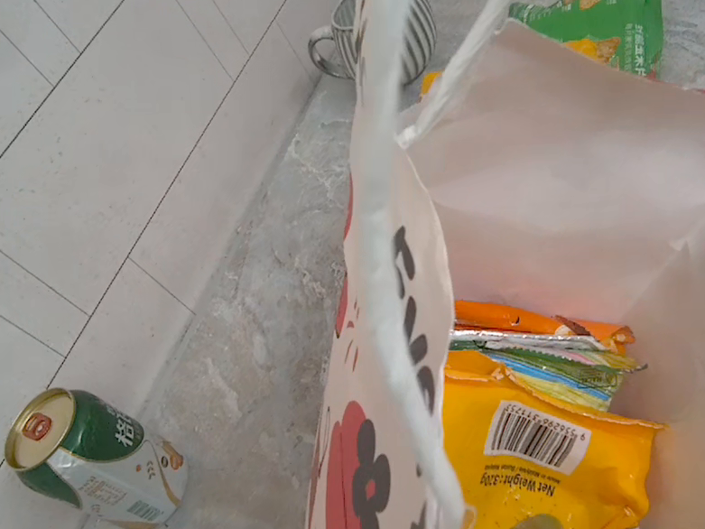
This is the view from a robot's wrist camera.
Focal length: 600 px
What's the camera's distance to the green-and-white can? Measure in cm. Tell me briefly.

About 38.5 centimetres from the camera.

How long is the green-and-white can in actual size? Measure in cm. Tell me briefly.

It measures roughly 12.0 centimetres.

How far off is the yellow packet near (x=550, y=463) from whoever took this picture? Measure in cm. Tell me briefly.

29.6 centimetres, roughly.

